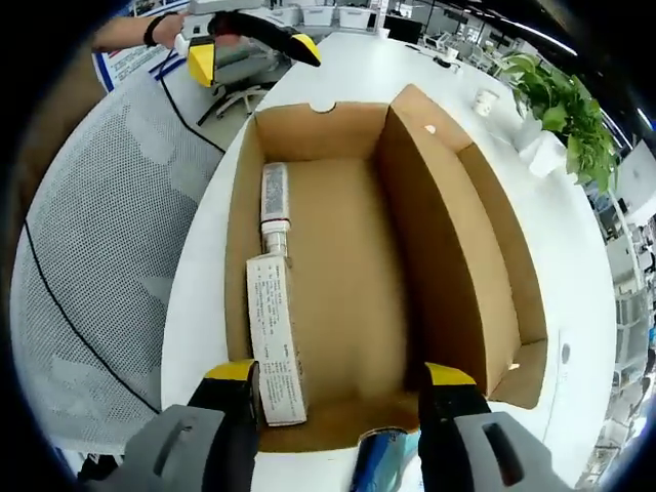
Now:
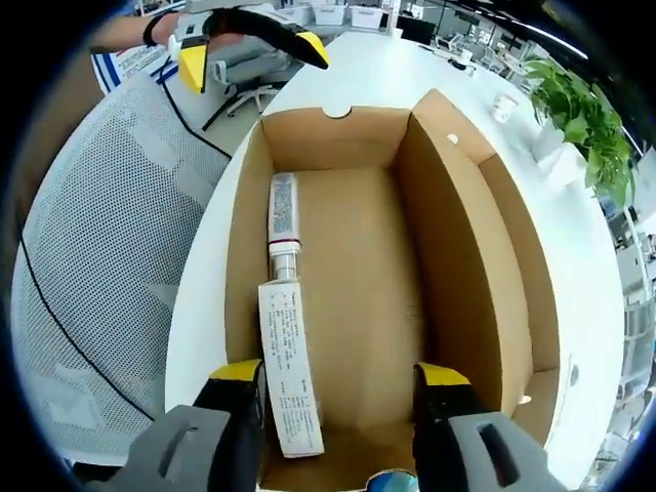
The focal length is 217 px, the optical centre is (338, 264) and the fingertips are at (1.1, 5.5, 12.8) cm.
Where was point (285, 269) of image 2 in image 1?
[277, 245]
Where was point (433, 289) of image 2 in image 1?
[414, 267]
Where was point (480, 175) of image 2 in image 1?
[458, 163]
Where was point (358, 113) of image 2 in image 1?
[341, 108]
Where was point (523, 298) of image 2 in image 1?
[506, 281]
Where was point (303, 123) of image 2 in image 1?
[293, 117]
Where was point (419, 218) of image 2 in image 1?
[398, 202]
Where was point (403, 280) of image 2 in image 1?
[386, 262]
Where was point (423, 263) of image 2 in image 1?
[405, 247]
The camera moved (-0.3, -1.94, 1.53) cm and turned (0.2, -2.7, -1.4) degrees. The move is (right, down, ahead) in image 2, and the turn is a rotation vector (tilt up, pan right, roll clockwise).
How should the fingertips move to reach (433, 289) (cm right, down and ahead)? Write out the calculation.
In image 1: (414, 267)
Lens distortion: too large to triangulate
Estimated depth ≈ 18.2 cm
Right of the camera ≈ 8.5 cm
Down from the camera ≈ 2.2 cm
From the fingertips = (right, down, depth) − fingertips = (8.5, 2.2, 18.2) − (1.1, 5.5, 12.8) = (7.4, -3.3, 5.4) cm
Between the fingers? no
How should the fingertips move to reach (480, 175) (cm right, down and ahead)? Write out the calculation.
In image 1: (458, 163)
Lens distortion: too large to triangulate
Estimated depth ≈ 22.6 cm
Right of the camera ≈ 18.8 cm
Down from the camera ≈ -11.8 cm
From the fingertips = (right, down, depth) − fingertips = (18.8, -11.8, 22.6) − (1.1, 5.5, 12.8) = (17.7, -17.3, 9.8) cm
Between the fingers? no
